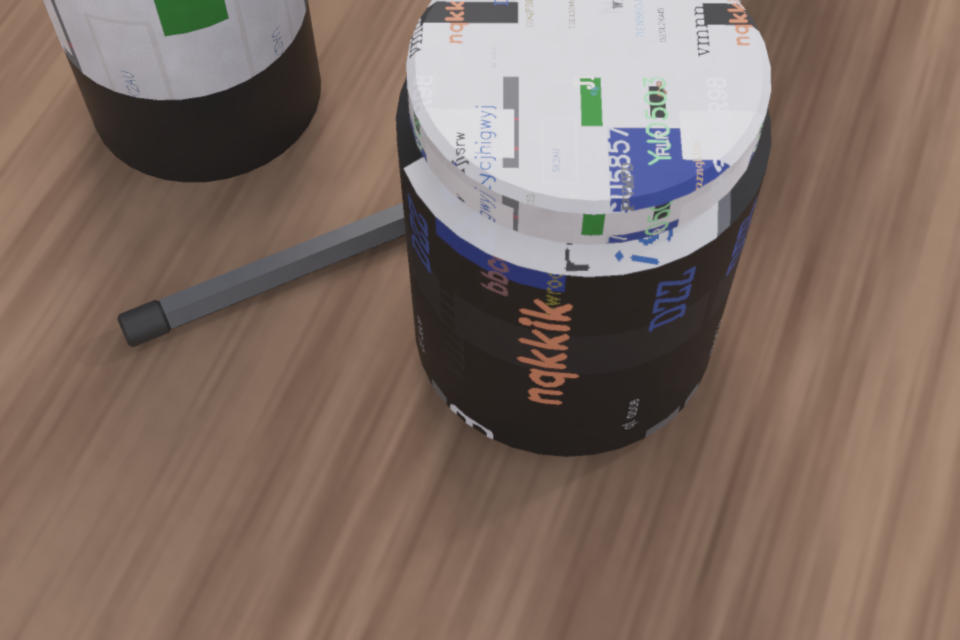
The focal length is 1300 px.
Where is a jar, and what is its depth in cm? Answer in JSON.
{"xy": [577, 207], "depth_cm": 26.4}
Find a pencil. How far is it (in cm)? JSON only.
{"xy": [260, 276], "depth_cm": 38.3}
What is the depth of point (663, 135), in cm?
27.2
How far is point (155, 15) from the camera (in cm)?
34.9
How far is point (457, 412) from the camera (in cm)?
36.2
